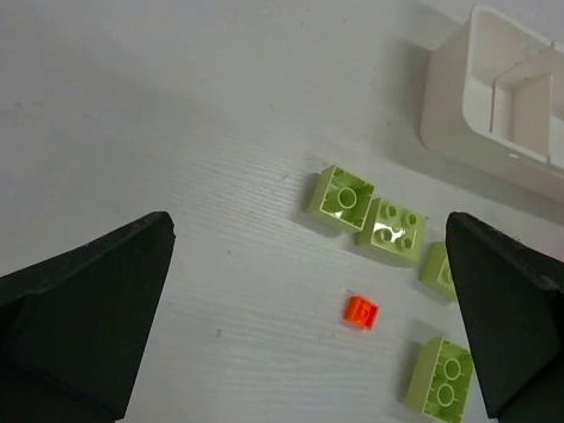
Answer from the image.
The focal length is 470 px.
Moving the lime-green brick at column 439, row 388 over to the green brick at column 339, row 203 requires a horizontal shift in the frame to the left.
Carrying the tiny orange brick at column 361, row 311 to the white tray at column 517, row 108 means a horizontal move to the right in the frame.
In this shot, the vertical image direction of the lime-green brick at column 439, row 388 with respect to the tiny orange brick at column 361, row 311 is down.
